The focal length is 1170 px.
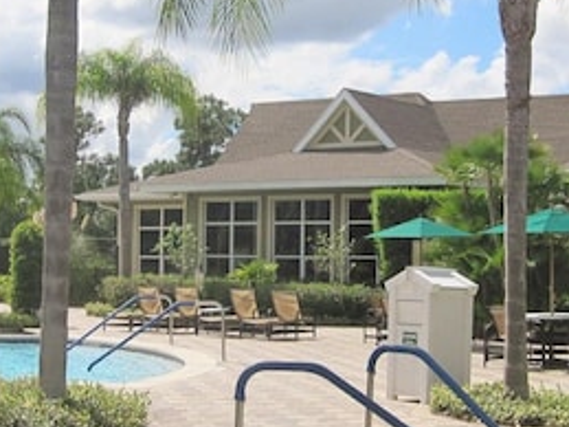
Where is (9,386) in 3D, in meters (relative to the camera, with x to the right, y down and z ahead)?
(-2.77, 1.74, 11.70)

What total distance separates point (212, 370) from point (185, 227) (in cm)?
1557

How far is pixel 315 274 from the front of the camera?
3088 cm

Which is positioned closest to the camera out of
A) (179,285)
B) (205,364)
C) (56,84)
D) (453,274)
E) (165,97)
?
(56,84)

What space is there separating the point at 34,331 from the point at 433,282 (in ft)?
43.3

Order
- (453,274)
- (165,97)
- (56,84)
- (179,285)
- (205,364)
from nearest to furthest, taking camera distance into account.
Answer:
(56,84), (453,274), (205,364), (179,285), (165,97)

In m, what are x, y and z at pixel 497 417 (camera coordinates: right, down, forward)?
(2.15, 2.05, 11.80)

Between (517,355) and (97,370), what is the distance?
8994 millimetres

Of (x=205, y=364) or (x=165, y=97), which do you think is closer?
(x=205, y=364)

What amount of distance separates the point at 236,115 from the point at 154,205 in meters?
36.4

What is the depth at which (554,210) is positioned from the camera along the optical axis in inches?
766

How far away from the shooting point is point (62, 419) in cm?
1020

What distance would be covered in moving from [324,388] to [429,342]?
7.01 ft

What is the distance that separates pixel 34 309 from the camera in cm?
2706

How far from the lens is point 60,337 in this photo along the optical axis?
1092cm

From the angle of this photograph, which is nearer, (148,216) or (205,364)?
(205,364)

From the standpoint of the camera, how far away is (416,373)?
530 inches

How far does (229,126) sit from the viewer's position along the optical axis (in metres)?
72.7

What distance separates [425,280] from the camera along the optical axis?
1308 centimetres

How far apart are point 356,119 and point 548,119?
20.3 feet

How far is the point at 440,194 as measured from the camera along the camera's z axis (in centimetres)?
2458

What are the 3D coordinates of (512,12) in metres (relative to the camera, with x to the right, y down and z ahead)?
(2.46, -2.17, 12.70)

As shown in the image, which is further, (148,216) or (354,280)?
(148,216)
